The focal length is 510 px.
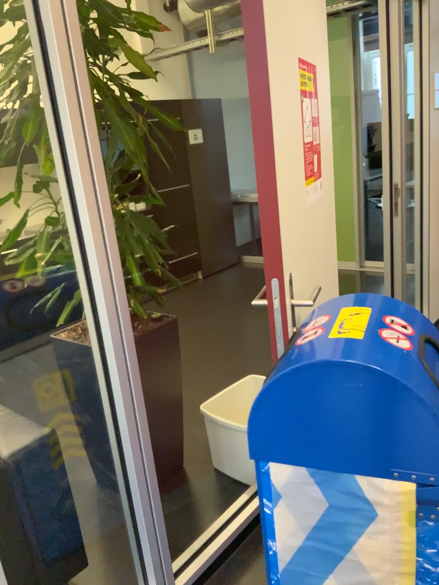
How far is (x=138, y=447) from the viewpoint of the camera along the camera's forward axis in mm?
1461

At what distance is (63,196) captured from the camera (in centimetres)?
145

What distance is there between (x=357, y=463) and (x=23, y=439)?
111cm

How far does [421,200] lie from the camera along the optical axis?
3.23 m

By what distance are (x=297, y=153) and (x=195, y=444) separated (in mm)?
1313

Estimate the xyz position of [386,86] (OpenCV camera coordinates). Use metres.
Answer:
(0.88, -1.09, 2.68)

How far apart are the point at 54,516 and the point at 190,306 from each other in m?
0.87

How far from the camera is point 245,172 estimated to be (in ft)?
6.67

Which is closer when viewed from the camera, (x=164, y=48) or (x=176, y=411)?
(x=164, y=48)

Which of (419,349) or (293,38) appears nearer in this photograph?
(419,349)

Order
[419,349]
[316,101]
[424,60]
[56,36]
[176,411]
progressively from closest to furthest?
[419,349] < [56,36] < [316,101] < [176,411] < [424,60]

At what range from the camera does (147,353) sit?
2203mm

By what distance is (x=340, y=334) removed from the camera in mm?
1013

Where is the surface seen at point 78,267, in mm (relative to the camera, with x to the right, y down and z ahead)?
(-372, -65, 1344)

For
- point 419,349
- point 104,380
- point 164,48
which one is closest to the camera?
point 419,349

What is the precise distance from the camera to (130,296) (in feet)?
6.73

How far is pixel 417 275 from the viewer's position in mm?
3355

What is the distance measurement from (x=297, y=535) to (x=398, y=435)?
33cm

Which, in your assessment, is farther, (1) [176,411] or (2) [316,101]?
(1) [176,411]

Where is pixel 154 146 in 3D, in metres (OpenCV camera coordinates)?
(-0.24, -0.53, 1.84)

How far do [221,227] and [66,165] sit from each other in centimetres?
84

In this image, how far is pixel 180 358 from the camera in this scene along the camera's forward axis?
2082 millimetres

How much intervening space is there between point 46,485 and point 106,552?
0.54m
